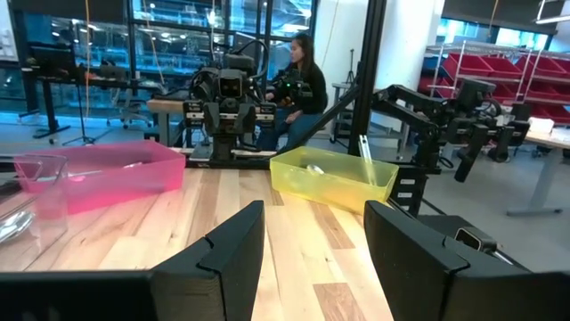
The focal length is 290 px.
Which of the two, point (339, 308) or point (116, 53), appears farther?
point (116, 53)

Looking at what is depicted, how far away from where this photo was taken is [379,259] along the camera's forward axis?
9.1 cm

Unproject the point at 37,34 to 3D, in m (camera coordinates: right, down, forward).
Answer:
(-3.055, -1.573, 3.490)

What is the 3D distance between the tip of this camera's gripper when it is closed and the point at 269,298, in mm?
262

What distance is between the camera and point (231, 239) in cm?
7.3

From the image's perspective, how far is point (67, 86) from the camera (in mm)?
3818

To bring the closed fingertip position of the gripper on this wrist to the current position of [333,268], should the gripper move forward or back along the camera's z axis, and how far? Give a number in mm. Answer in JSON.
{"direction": "forward", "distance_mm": 283}

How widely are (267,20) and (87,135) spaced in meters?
2.839

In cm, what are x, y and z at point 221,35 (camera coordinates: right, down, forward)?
(-92.4, -177.2, 397.9)

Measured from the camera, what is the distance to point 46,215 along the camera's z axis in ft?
1.453

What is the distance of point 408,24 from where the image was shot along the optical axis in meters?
3.530

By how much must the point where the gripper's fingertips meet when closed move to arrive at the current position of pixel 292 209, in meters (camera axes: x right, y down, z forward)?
(-0.001, 0.069, 0.447)

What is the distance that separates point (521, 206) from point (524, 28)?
3.170 metres

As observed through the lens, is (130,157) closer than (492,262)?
No

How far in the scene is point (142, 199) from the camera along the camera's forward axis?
0.542 metres

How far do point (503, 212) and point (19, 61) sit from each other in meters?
5.742

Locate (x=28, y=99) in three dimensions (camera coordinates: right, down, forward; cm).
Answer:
(-344.5, -84.5, 378.3)

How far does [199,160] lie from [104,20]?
390.6 centimetres

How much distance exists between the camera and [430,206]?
109.87 inches

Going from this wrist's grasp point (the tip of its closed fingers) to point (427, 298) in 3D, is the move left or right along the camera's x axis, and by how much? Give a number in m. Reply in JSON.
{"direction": "right", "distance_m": 0.022}

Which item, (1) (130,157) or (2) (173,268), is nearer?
(2) (173,268)

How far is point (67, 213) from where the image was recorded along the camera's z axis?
1.506 feet

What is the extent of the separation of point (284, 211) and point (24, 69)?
4499 mm

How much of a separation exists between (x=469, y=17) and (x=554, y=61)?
54.12 inches

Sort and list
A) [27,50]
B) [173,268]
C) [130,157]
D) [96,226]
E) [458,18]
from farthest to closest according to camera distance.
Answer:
[458,18] > [27,50] > [130,157] > [96,226] > [173,268]

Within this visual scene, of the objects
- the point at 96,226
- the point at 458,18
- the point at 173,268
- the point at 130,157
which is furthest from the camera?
the point at 458,18

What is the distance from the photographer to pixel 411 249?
2.84 inches
